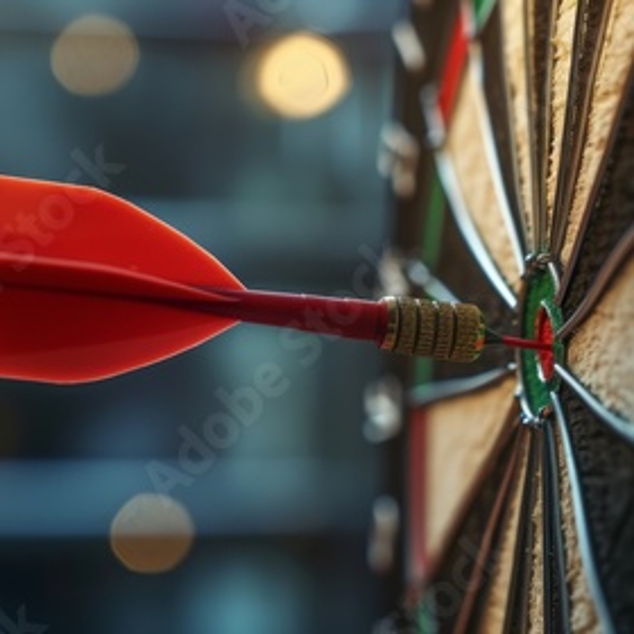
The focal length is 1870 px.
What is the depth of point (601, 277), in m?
0.367
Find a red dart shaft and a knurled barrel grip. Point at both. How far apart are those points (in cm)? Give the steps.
Red dart shaft: at (304, 313), depth ≈ 38.4 cm
Knurled barrel grip: at (433, 329), depth ≈ 38.5 cm
Gap in the image plane ≈ 2.7 cm
Depth gap = 38.5 - 38.4 = 0.1 cm
Total distance = √(gap in the image plane² + depth gap²) = √(2.7² + 0.1²) = 2.7 cm
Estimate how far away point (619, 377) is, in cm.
35.9
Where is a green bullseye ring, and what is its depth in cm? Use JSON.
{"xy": [540, 329], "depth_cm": 40.1}
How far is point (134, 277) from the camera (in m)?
0.381
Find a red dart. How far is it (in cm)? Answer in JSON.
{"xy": [121, 290], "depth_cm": 38.1}
